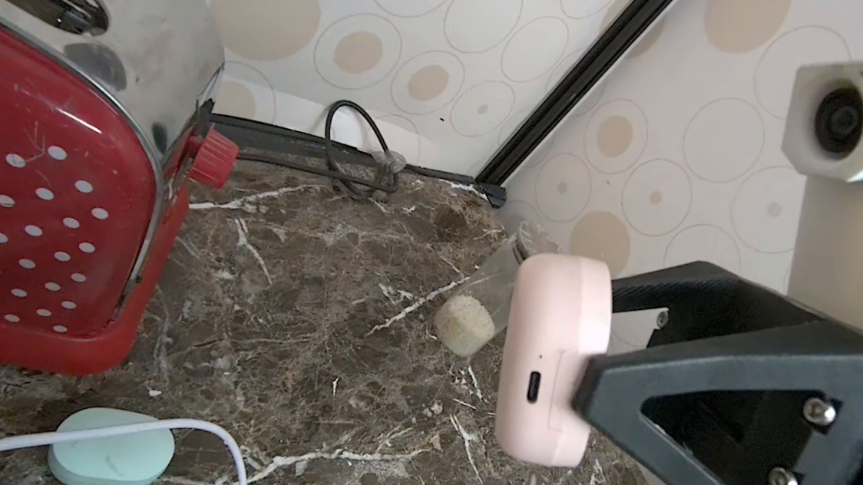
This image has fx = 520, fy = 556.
Estimate the pink case seen at (562, 285)'s real width, not how big it looks in the image. (Unit: millimeters)
approx. 23 mm
how long is the thing, the pink case seen at (562, 285)
(Unit: millimeters)
approx. 56 mm
